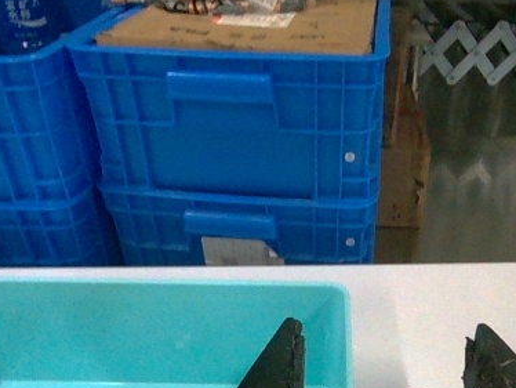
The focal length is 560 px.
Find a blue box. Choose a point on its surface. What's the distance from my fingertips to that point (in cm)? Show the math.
Where the fingertips would meet: pixel (374, 346), depth ≈ 10.1 cm
Blue box: pixel (269, 124), depth ≈ 56.3 cm
Ahead = object depth - fingertip depth = 56.3 - 10.1 = 46.2 cm
Right of the fingertips ≈ -6.6 cm
Down from the fingertips ≈ -12.0 cm
Total distance = √(ahead² + right² + down²) = √(46.2² + (-6.6)² + (-12.0)²) = 48.2 cm
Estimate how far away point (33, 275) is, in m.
0.53
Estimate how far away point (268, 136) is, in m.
0.57
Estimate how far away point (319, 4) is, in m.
0.75
